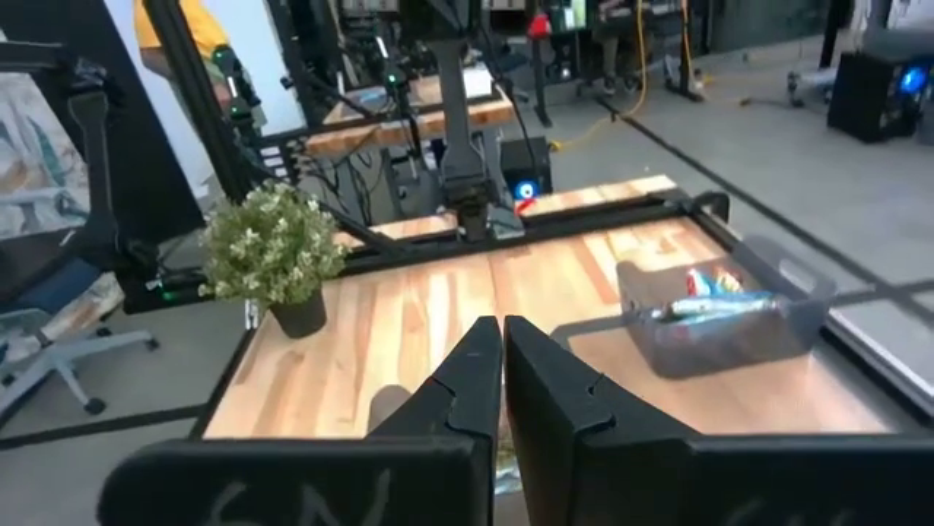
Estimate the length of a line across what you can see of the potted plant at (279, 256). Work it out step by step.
Actual size ≈ 16.8 cm
Opposite edges: (208, 221), (326, 279)
Apparent size = √((326 - 208)² + (279 - 221)²) = 131 px
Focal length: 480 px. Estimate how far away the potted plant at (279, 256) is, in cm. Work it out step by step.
Distance from the camera = focal length × actual size / apparent size = 480 × 16.8 / 131 = 61.6 cm
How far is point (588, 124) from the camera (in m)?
4.12
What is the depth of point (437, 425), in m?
0.06
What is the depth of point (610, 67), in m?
4.56
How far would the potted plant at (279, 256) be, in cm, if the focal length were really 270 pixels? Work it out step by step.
Distance from the camera = focal length × actual size / apparent size = 270 × 16.8 / 131 = 34.6 cm
